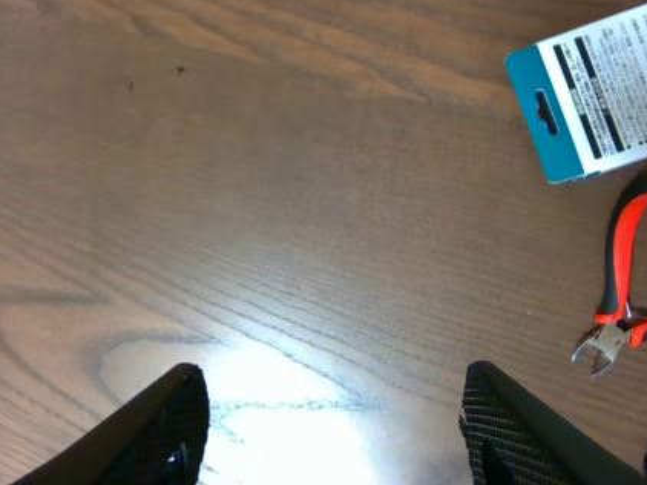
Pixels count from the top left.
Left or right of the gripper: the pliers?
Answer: Right.
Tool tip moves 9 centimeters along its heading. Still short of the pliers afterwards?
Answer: Yes.
